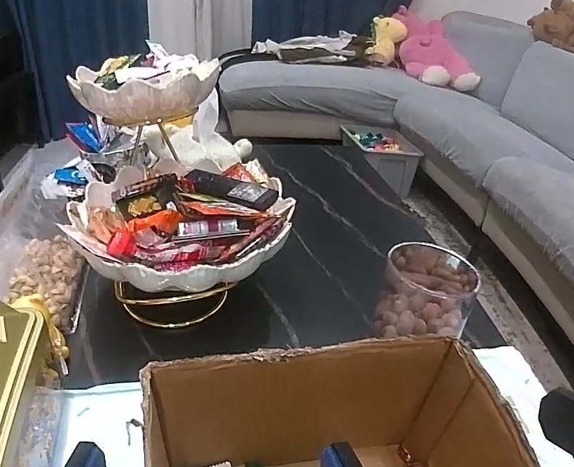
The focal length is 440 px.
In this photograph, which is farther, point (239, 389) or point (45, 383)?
point (45, 383)

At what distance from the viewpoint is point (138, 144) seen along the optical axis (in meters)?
0.807

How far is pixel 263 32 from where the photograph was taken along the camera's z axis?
2.423 m

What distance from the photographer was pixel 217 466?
0.316 meters

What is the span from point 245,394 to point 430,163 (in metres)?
1.562

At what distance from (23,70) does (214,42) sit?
43.18 inches

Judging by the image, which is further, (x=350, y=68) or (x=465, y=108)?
(x=350, y=68)

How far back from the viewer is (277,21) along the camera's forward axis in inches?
94.90

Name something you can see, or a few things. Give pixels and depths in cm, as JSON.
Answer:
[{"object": "open cardboard box", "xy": [488, 466], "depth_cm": 25.7}, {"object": "two-tier white snack bowl", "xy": [183, 226], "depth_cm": 46.7}]

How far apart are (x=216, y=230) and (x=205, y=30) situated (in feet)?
7.080

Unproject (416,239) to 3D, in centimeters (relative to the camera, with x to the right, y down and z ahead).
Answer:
(22.5, 0.3, 73.7)

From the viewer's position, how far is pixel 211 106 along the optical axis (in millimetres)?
738

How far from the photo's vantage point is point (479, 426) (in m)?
0.275

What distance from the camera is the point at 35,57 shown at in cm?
208.1

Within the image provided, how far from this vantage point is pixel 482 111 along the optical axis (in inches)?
70.46

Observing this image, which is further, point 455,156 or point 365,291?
point 455,156

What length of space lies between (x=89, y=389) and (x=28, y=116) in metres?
2.386

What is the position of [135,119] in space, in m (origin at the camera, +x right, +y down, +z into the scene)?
(-0.174, -0.144, 0.493)
